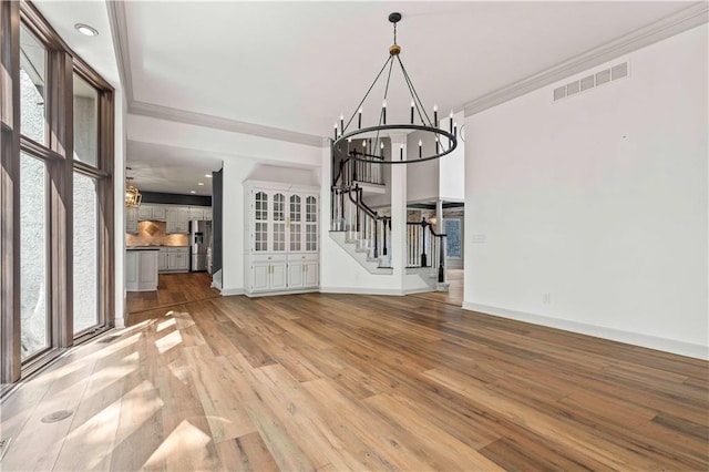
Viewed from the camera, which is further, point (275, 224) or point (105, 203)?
point (275, 224)

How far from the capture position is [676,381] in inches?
105

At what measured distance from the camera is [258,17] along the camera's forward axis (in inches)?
131

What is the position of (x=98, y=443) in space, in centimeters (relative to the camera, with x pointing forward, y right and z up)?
(183, -138, -112)

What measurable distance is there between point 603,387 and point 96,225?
5373mm

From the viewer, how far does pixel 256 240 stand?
6.77m

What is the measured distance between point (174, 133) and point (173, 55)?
6.33 ft

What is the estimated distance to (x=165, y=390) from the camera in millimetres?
2473

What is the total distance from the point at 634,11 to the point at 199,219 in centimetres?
1224

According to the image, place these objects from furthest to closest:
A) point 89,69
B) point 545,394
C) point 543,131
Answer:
1. point 543,131
2. point 89,69
3. point 545,394

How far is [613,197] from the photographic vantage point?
381 cm

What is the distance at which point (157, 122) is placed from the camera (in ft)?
18.2

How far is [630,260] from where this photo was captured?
3.67 m

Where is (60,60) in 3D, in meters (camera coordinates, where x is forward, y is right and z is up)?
(3.28, -2.83, 1.69)

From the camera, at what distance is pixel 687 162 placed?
3287 millimetres

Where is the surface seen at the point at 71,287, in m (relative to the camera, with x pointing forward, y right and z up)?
(3.43, -2.85, -0.52)

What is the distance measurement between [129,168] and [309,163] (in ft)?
14.6

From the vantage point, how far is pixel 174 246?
39.7 ft

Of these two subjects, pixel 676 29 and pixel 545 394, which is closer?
pixel 545 394

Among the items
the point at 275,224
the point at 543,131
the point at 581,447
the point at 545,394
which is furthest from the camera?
the point at 275,224

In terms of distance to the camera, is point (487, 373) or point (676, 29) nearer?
point (487, 373)

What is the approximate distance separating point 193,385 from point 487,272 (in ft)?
13.6

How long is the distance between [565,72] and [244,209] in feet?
19.0
